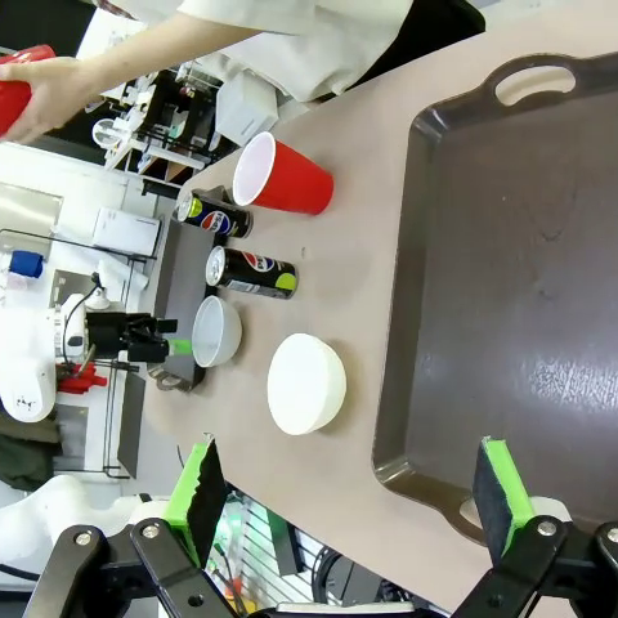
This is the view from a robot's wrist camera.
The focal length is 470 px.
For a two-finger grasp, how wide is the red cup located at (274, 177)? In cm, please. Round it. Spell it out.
eight centimetres
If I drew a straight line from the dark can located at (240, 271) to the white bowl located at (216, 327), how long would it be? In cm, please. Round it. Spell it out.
eighteen centimetres
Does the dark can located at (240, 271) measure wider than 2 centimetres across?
yep
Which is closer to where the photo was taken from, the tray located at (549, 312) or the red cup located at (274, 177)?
the tray
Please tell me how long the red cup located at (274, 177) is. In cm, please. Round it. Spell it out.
thirteen centimetres
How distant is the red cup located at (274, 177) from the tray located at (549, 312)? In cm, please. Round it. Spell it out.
thirty-five centimetres
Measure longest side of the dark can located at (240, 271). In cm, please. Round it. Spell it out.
twelve centimetres
